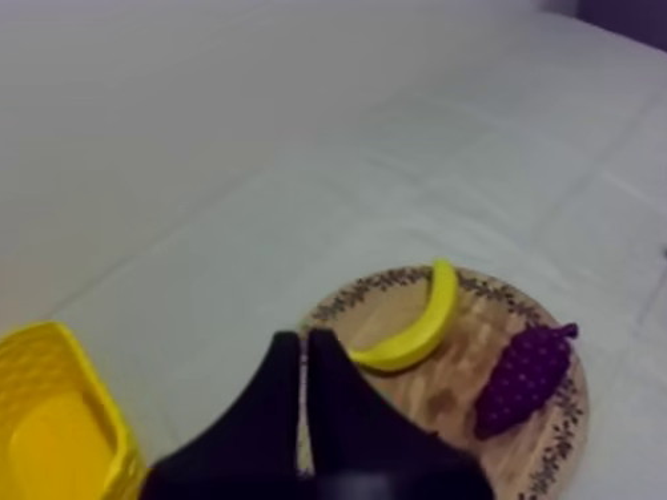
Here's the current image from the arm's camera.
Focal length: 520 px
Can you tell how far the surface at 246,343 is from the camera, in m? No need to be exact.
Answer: Looks like 0.57 metres.
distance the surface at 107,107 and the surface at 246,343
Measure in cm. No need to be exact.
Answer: Roughly 33 centimetres in a straight line.
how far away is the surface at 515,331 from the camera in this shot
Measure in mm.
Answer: Roughly 534 millimetres.
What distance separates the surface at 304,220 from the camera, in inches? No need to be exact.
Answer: The depth is 28 inches.
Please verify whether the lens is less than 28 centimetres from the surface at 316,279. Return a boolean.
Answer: False
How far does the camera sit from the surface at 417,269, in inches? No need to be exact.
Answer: It's 24 inches away.
